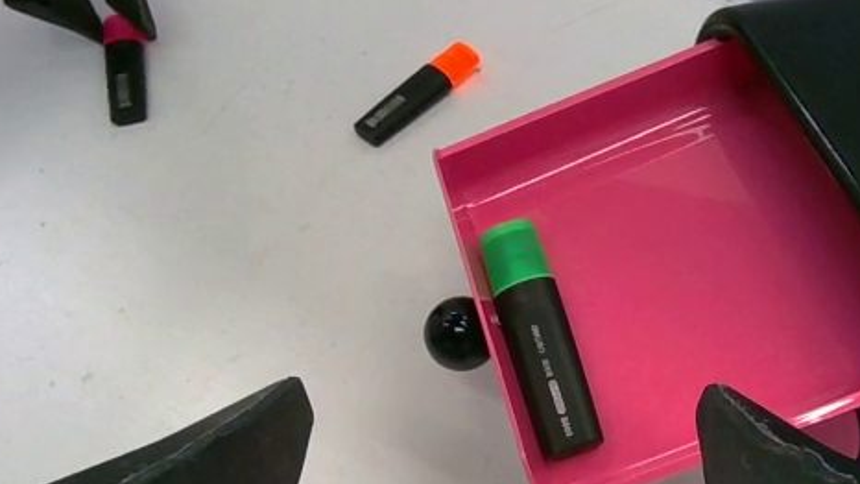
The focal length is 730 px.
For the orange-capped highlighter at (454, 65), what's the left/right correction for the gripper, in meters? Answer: 0.052 meters left
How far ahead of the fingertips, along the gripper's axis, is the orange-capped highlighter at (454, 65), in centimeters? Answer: Roughly 38.9 centimeters
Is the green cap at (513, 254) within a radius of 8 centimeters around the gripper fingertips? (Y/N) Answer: N
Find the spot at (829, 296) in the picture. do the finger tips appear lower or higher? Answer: Lower
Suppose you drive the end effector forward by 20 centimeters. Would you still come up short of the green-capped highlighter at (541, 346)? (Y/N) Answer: N
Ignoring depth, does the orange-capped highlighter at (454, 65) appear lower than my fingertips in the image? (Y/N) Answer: N
